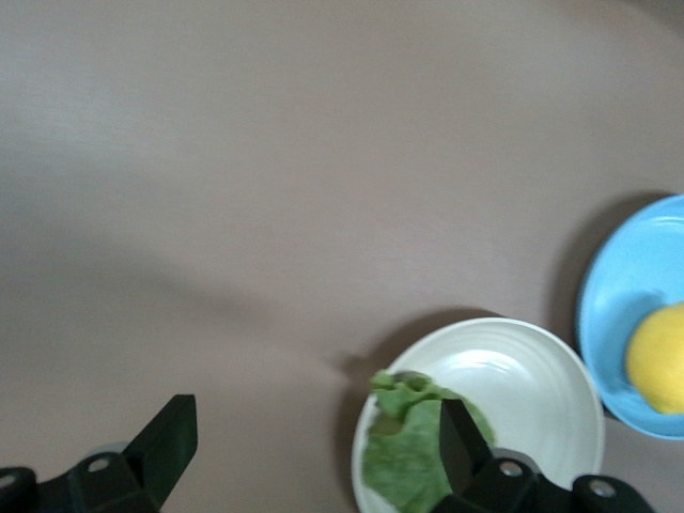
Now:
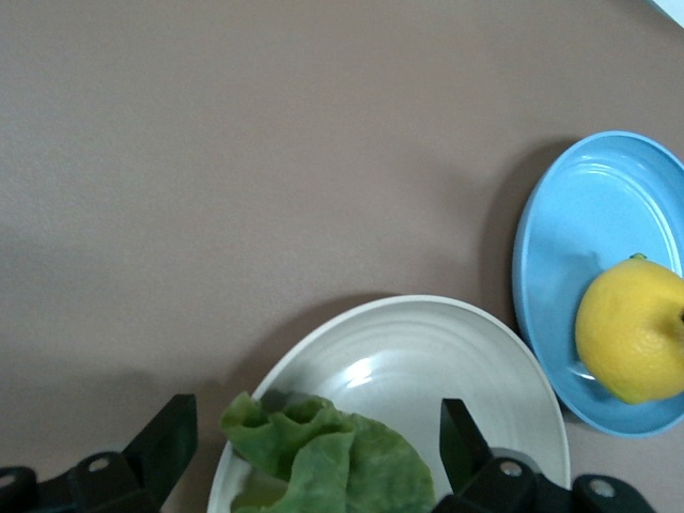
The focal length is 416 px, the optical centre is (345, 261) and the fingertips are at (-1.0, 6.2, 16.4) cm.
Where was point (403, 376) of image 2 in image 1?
[485, 367]
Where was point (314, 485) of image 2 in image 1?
[419, 428]
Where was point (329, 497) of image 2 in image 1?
[427, 437]
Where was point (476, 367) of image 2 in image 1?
[540, 369]
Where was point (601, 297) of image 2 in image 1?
[650, 331]
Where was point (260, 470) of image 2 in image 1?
[387, 414]
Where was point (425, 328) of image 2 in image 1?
[504, 337]
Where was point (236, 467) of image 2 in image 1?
[374, 410]
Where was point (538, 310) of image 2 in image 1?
[597, 333]
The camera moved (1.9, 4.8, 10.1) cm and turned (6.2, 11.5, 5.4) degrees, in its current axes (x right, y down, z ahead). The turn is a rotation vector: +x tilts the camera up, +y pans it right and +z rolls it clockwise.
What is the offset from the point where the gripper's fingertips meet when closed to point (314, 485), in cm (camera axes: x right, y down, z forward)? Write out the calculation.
In image 1: (419, 428)
Lens distortion: small
Corrected for the turn = (419, 428) rotated by (-6.2, -11.5, -5.4) degrees = (354, 475)
Parallax in x = 354 - 314 = 40 px
Pixels from centre = 354 - 345 = 9 px
Depth = (focal length * move right - pixels from centre * move ahead) / parallax = (416 * 1.9 - 9 * 10.1) / 40 = (790.4 - 90.9) / 40 = 699.5 / 40 = 17.5 cm
Right of the camera = (x - centre x) * depth / focal length = (314 - 345) * 17.5 / 416 = -1.3 cm
Down from the camera = (y - centre y) * depth / focal length = (485 - 261) * 17.5 / 416 = 9.4 cm
Offset = (right, down, depth) - fingertips = (-1.3, 9.4, 17.5) - (-1.0, 6.2, 16.4) = (-0.3, 3.2, 1.1) cm
Would the fingertips close on that exact spot? no
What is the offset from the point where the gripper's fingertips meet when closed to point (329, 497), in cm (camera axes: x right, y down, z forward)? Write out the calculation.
In image 1: (427, 437)
Lens distortion: small
Corrected for the turn = (427, 437) rotated by (-6.2, -11.5, -5.4) degrees = (363, 483)
Parallax in x = 363 - 329 = 34 px
Pixels from centre = 363 - 345 = 18 px
Depth = (focal length * move right - pixels from centre * move ahead) / parallax = (416 * 1.9 - 18 * 10.1) / 34 = (790.4 - 181.8) / 34 = 608.6 / 34 = 17.9 cm
Right of the camera = (x - centre x) * depth / focal length = (329 - 345) * 17.9 / 416 = -0.7 cm
Down from the camera = (y - centre y) * depth / focal length = (497 - 261) * 17.9 / 416 = 10.2 cm
Offset = (right, down, depth) - fingertips = (-0.7, 10.2, 17.9) - (-1.0, 6.2, 16.4) = (0.3, 4.0, 1.5) cm
Would the fingertips close on that exact spot? no
